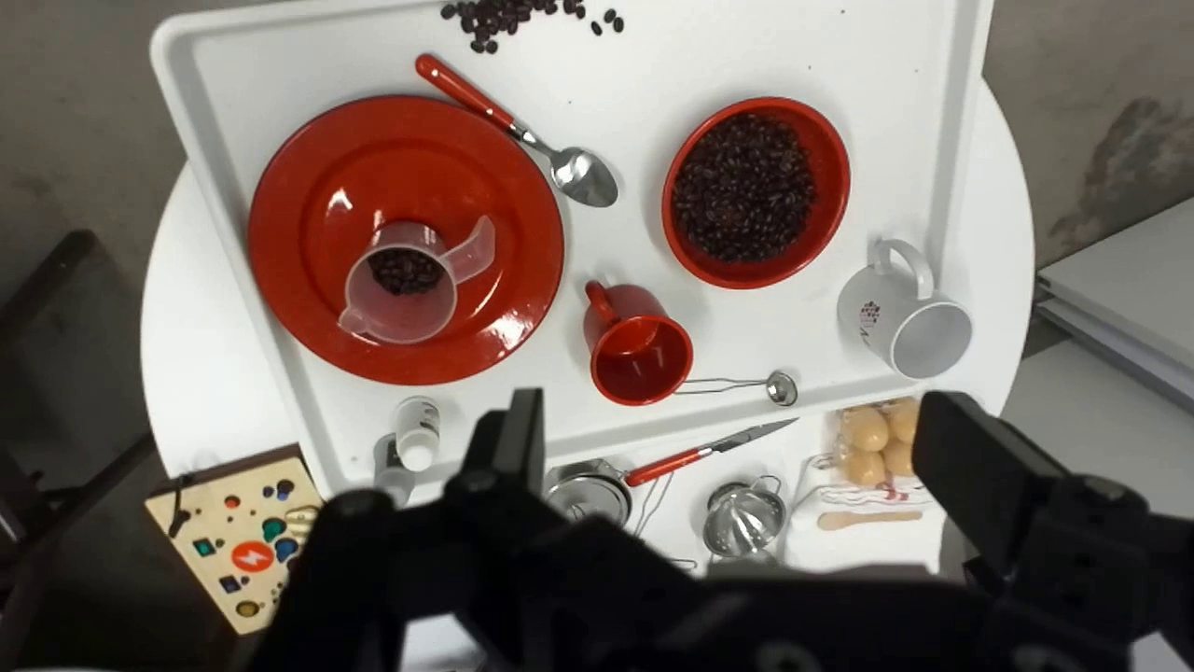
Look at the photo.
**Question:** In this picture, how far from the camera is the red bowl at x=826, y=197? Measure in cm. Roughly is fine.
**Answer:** 60 centimeters

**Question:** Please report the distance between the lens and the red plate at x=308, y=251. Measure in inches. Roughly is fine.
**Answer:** 23 inches

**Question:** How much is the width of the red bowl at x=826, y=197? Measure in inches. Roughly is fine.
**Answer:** 6 inches

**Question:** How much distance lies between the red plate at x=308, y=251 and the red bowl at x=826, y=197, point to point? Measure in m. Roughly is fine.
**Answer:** 0.45 meters

